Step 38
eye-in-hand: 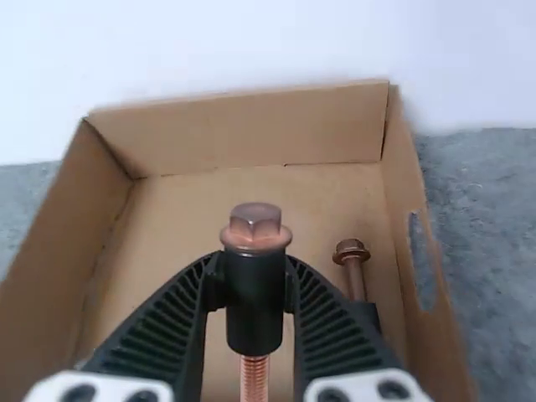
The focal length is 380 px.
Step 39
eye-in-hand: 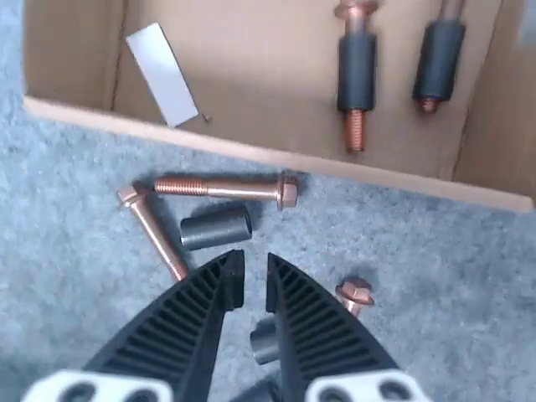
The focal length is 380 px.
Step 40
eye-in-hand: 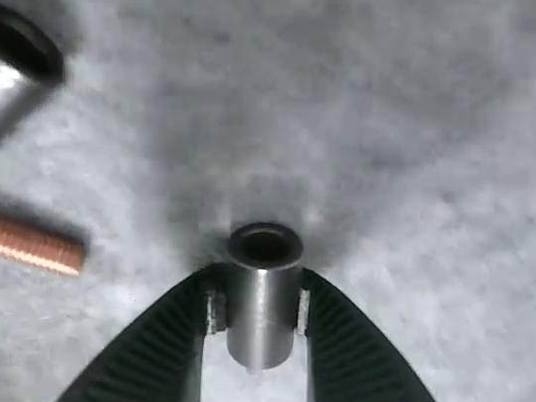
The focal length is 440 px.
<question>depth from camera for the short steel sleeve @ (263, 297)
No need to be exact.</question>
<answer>~10 centimeters</answer>
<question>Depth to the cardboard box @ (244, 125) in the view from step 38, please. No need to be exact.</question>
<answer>~25 centimeters</answer>
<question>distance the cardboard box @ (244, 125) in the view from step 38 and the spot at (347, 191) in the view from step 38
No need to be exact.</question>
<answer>~8 centimeters</answer>
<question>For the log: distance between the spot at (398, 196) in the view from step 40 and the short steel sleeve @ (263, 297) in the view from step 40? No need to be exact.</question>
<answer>~4 centimeters</answer>
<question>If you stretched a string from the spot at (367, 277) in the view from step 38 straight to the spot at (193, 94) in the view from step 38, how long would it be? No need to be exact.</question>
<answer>~17 centimeters</answer>
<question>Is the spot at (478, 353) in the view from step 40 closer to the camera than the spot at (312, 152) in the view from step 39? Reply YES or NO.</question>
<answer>YES</answer>
